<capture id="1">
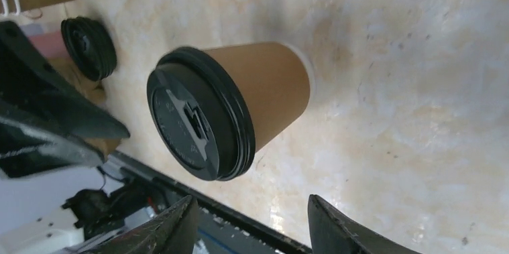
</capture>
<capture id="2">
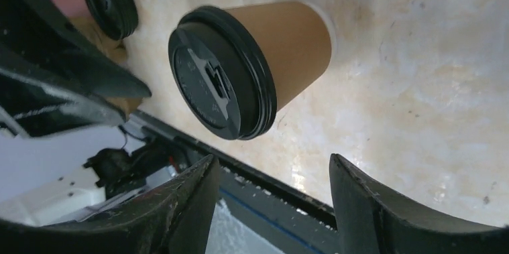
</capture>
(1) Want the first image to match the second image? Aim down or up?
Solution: down
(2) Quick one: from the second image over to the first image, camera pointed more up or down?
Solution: up
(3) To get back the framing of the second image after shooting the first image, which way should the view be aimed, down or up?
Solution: down
